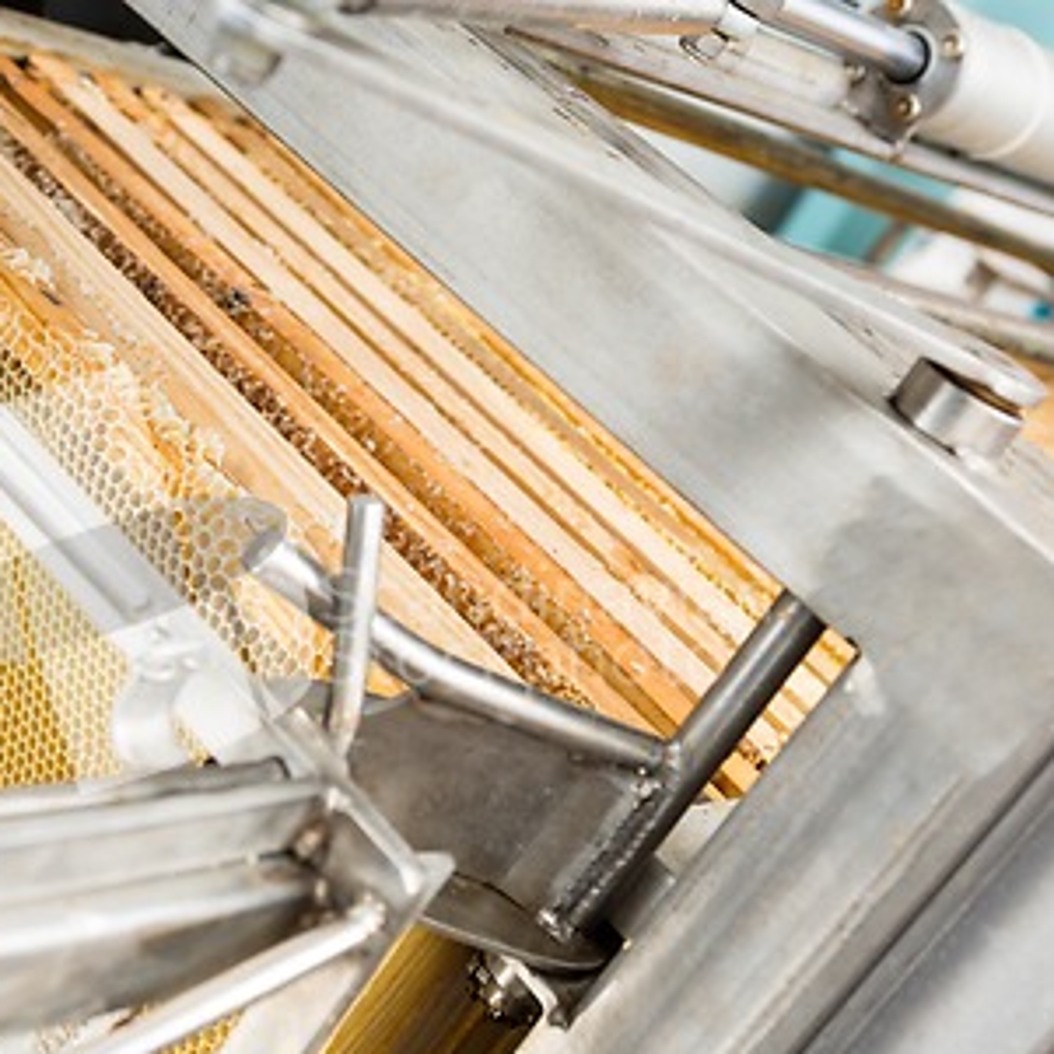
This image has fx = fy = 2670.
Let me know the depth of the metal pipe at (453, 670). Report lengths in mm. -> 834 millimeters
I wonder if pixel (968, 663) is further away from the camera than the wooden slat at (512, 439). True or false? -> False
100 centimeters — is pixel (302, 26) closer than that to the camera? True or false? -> True
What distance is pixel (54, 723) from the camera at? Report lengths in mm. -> 1060 millimeters
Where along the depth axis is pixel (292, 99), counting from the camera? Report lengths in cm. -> 93.4 centimeters
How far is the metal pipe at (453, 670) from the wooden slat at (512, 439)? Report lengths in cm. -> 35.3 centimeters
